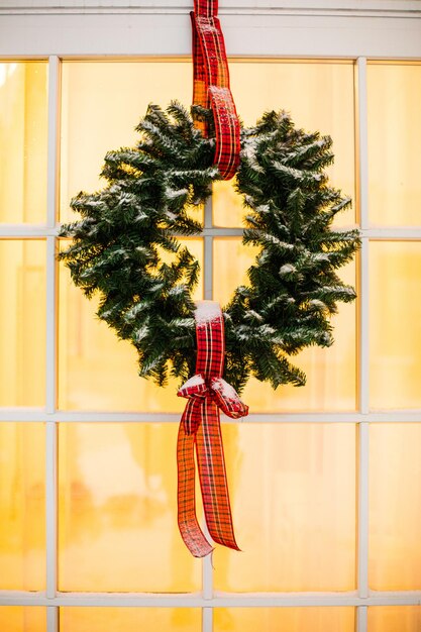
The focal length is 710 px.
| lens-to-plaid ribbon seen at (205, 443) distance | 1.17 meters. |
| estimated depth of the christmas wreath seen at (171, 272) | 1.16 meters. |
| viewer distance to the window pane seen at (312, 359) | 1.32 meters. |
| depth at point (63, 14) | 1.29 meters. |
